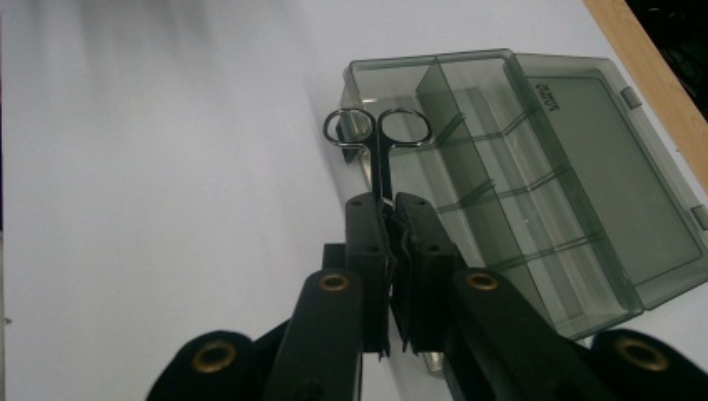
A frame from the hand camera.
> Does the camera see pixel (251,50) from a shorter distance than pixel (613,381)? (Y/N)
N
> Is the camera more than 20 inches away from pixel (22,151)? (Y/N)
N
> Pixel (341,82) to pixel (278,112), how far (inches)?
2.2 inches
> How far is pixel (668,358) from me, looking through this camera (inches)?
2.1 inches
